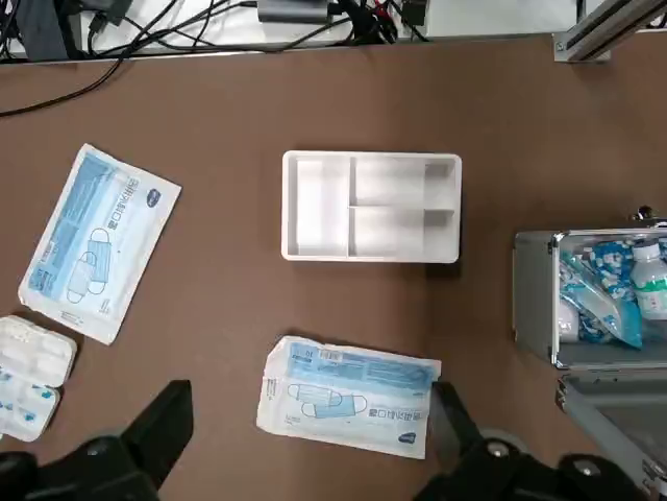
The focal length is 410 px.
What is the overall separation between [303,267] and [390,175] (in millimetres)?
177

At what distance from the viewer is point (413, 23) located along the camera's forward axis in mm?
554

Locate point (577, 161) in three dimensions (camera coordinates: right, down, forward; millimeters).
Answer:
(342, -134, 565)

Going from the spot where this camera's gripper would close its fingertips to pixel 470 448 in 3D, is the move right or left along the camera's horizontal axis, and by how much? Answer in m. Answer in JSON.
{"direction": "right", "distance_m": 0.042}

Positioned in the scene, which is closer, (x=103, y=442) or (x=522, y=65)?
(x=103, y=442)

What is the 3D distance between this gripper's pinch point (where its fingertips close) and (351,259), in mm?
400

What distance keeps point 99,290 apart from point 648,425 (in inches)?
26.38

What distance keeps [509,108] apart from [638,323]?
0.338 metres

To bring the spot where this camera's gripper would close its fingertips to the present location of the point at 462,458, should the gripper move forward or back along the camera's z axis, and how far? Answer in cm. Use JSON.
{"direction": "back", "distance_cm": 6.0}

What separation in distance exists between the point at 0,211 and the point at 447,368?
0.674m

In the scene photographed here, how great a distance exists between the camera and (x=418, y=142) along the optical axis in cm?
56.4

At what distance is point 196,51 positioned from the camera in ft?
1.841

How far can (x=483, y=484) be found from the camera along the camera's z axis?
8.0 centimetres

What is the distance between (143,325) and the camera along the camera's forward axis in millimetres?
575

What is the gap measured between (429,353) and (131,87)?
0.563 meters

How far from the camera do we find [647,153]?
22.25 inches

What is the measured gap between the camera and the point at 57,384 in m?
0.570

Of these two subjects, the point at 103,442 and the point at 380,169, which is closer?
the point at 103,442

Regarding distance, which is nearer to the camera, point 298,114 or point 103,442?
point 103,442

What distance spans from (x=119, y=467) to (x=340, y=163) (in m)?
0.511

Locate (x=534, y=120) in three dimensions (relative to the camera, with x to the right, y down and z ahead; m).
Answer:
(0.279, -0.190, 0.562)

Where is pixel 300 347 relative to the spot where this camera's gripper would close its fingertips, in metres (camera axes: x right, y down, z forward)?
(-0.040, 0.076, 0.408)

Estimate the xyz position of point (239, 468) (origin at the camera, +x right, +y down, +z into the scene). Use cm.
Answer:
(-14.0, 30.8, 58.4)

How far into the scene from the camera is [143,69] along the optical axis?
55.9 centimetres

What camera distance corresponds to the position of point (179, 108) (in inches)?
22.11
